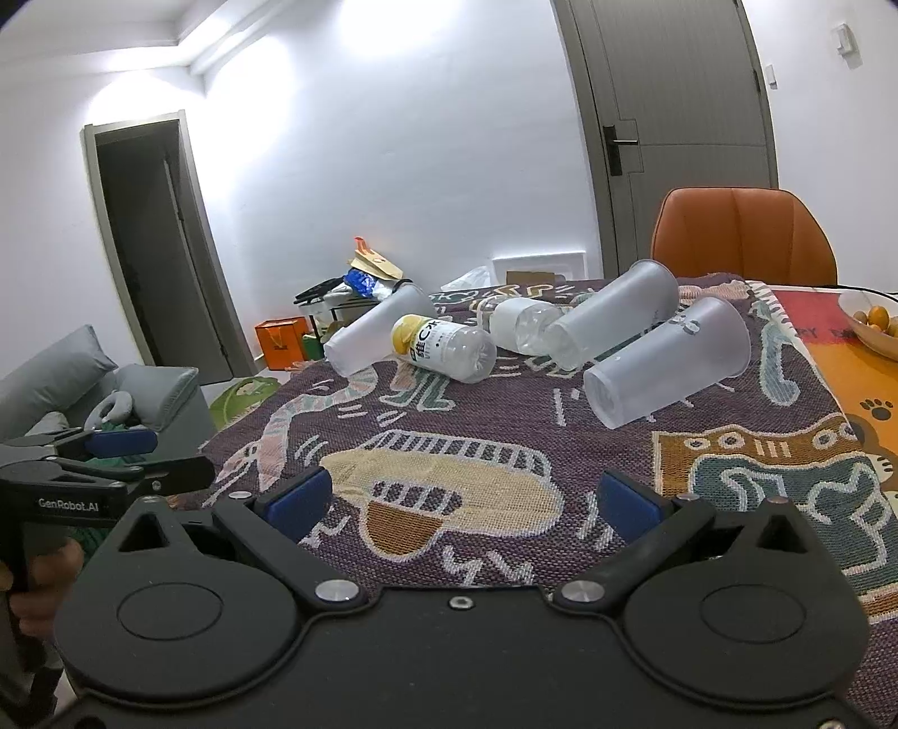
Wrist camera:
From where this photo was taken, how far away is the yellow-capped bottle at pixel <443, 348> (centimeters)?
44.1
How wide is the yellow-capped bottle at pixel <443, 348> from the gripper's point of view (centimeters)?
5.8
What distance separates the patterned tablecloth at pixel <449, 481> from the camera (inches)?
12.5
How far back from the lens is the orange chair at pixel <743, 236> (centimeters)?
76.2
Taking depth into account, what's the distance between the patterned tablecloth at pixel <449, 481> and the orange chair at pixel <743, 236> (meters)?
0.886
